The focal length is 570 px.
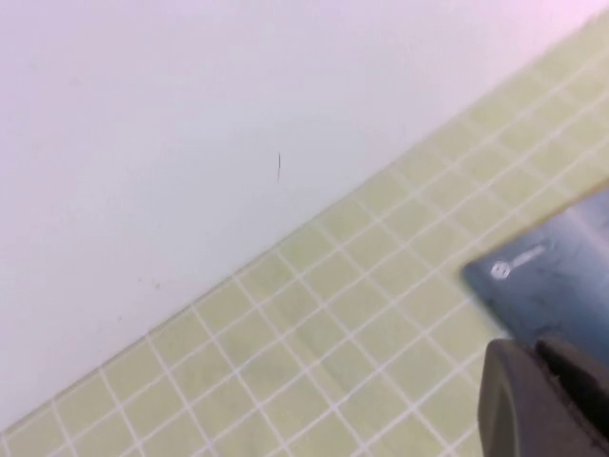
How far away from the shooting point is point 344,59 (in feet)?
1.708

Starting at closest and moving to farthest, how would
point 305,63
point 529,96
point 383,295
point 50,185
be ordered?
1. point 50,185
2. point 305,63
3. point 383,295
4. point 529,96

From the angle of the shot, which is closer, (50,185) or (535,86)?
(50,185)

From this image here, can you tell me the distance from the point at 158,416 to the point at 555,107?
1.863 feet

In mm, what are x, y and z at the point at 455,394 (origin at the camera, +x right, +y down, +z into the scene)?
(131, 135, 493)

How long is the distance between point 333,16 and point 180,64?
0.470ft

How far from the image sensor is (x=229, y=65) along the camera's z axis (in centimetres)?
44.5

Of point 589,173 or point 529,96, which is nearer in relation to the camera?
point 589,173

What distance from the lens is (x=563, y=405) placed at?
0.278 feet

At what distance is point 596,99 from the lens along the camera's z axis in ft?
2.269

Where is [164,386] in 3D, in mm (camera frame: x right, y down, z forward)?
(-131, 144, 552)

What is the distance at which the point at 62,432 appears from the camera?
1.772ft

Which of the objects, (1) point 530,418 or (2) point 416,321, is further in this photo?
(2) point 416,321

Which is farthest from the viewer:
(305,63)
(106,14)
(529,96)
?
(529,96)

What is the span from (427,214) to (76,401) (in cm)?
40.6

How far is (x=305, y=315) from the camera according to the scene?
1.885 ft

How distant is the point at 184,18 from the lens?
1.316 ft

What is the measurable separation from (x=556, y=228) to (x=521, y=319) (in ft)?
0.383

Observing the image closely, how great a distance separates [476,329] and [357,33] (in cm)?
28.7

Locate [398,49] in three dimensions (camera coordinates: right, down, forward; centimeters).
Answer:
(9.3, -17.9, 55.3)

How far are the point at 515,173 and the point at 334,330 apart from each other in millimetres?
276

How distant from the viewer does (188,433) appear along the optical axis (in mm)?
515

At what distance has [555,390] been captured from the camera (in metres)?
0.089
